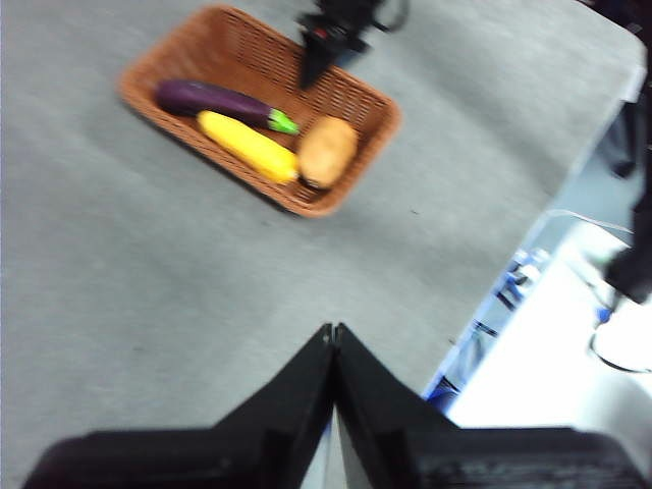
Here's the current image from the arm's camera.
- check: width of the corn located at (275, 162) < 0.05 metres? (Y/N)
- Y
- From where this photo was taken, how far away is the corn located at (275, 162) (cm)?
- The depth is 52.7 centimetres.
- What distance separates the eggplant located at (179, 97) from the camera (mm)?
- The camera is 559 millimetres from the eggplant located at (179, 97).
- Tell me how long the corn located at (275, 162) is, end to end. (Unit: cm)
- Somewhere around 14.3 centimetres.
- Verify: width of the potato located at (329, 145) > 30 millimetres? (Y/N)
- Y
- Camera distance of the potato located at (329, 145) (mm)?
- The depth is 528 millimetres.
